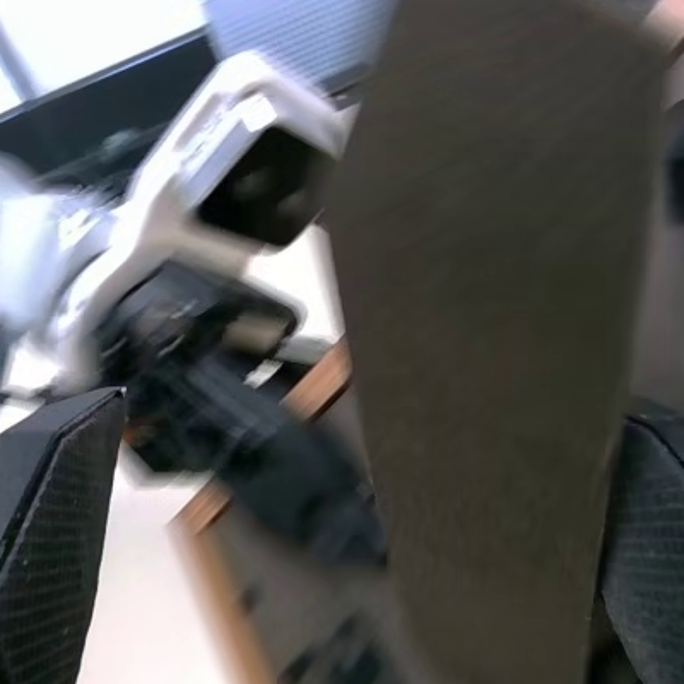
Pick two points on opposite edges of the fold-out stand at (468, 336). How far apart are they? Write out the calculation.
Physical size ~ 3.3 cm
Edges: (344, 320), (629, 358)
Apparent size = sqrt((629 - 344)**2 + (358 - 320)**2) = 288 px
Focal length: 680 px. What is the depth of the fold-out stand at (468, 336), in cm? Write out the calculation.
Distance from the camera = focal length * physical size / apparent size = 680 * 3.3 / 288 = 7.8 cm
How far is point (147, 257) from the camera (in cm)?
19.3
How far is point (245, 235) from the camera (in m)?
0.204
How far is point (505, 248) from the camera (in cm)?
7.5
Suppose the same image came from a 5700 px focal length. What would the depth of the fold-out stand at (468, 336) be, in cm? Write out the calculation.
Distance from the camera = focal length * physical size / apparent size = 5700 * 3.3 / 288 = 65.3 cm
